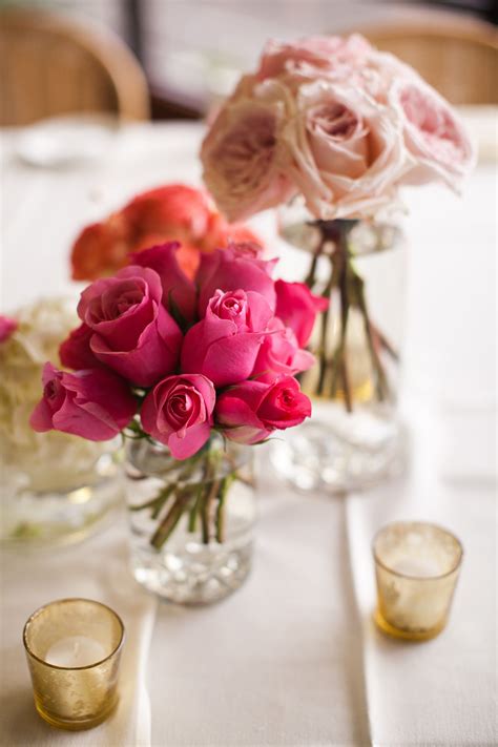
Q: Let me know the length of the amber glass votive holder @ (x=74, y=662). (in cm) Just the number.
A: 8
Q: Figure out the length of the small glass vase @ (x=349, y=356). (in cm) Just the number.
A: 19
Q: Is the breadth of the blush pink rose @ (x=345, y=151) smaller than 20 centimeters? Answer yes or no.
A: Yes.
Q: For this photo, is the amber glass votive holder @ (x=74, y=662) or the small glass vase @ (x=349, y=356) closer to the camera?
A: amber glass votive holder
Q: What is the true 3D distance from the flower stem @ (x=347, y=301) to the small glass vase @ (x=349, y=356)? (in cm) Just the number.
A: 5
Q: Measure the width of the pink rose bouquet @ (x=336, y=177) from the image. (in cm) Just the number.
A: 22
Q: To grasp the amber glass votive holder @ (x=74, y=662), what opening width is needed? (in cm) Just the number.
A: 5
